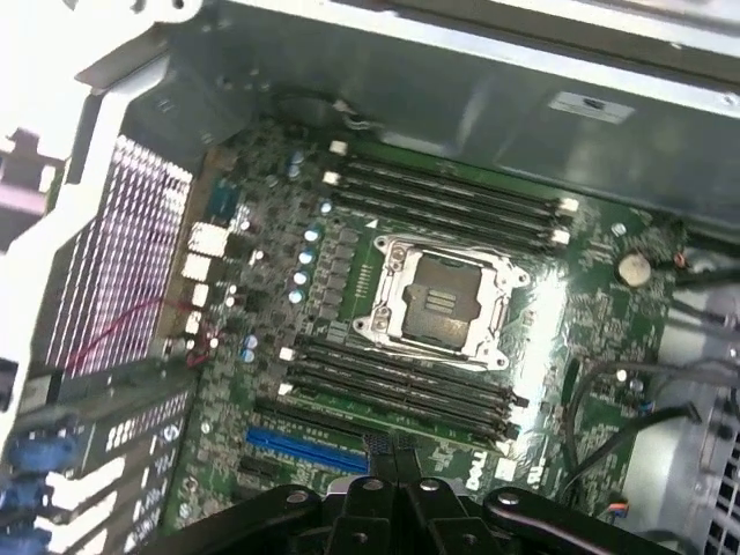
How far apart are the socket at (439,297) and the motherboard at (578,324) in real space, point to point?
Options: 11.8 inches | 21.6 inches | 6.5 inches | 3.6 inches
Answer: 3.6 inches
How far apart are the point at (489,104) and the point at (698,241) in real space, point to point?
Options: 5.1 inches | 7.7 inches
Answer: 7.7 inches
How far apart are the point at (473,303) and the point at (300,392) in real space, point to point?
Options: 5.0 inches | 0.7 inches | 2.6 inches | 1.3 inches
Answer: 5.0 inches
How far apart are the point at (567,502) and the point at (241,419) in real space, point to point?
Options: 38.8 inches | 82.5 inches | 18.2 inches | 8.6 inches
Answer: 8.6 inches
